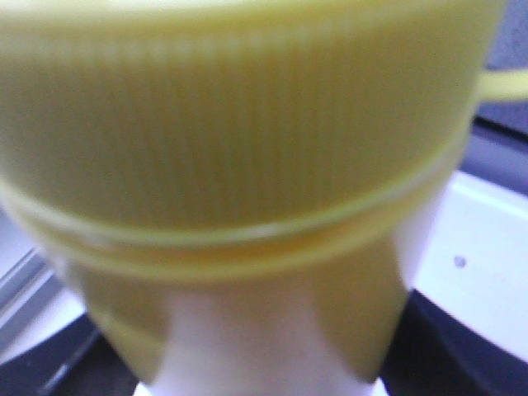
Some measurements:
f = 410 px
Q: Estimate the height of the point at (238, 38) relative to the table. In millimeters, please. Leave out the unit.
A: 206
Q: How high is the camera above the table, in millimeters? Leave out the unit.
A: 236
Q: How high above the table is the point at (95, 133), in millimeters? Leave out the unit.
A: 195
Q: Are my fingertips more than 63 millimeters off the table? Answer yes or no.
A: Yes
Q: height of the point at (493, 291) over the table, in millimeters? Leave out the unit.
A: 0
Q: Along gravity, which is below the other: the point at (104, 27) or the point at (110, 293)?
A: point at (110, 293)
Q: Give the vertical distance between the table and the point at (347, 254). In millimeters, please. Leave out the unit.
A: 175
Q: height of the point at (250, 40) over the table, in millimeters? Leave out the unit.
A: 206
